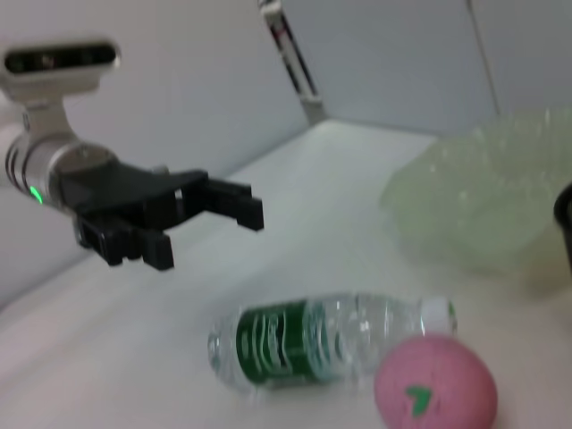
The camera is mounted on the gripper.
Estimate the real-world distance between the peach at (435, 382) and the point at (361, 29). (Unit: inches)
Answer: Approximately 21.6in
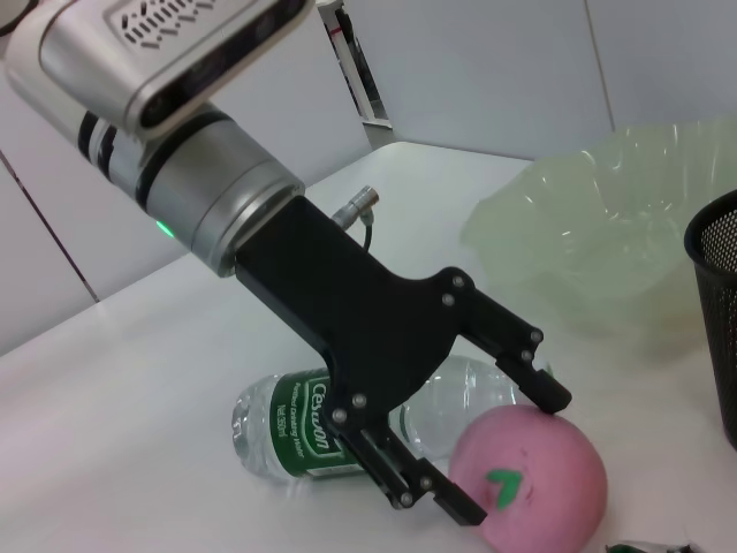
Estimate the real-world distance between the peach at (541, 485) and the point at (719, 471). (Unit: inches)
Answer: Approximately 3.8in
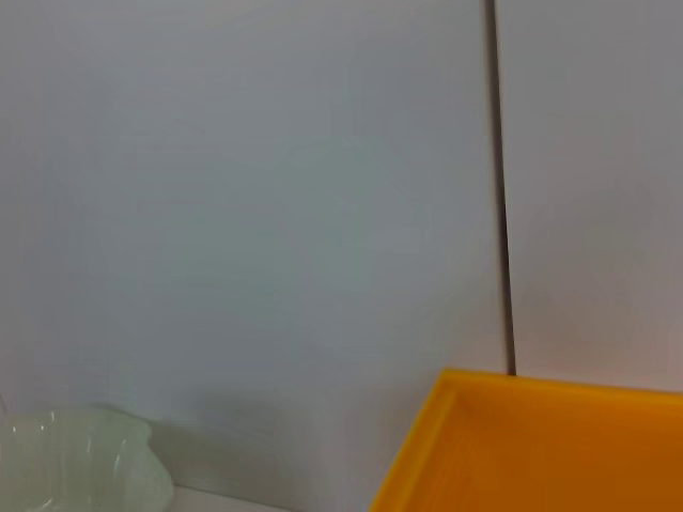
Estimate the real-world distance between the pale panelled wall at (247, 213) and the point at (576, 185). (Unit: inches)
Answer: Approximately 6.7in
